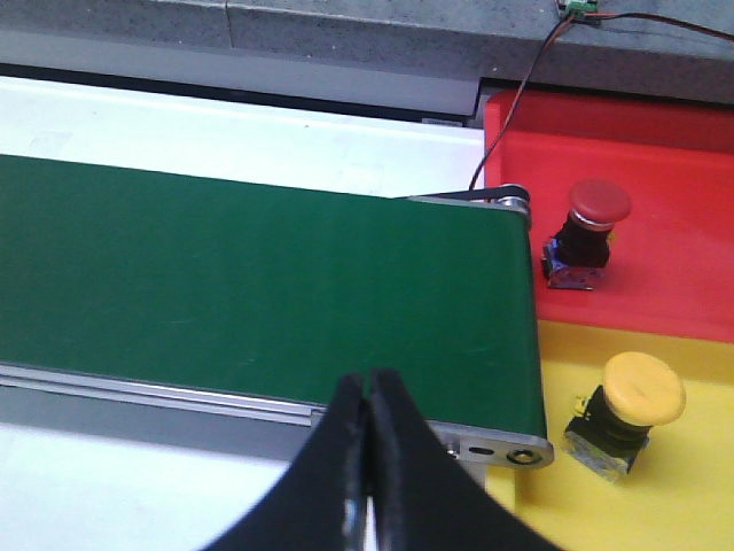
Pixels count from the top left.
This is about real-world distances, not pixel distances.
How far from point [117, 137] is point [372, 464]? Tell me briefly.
Estimated: 48.5 cm.
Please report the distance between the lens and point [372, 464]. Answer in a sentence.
The camera is 9.6 cm from point [372, 464].
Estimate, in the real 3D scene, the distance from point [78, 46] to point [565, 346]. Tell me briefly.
Approximately 49.7 cm.
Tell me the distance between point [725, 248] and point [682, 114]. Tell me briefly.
Best guess: 12.9 cm.
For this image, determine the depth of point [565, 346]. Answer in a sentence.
I'd estimate 36.0 cm.
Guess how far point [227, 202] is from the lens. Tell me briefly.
35.3 cm from the camera.
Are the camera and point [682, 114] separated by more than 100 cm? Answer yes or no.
No.
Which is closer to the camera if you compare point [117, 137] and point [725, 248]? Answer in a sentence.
That would be point [725, 248].
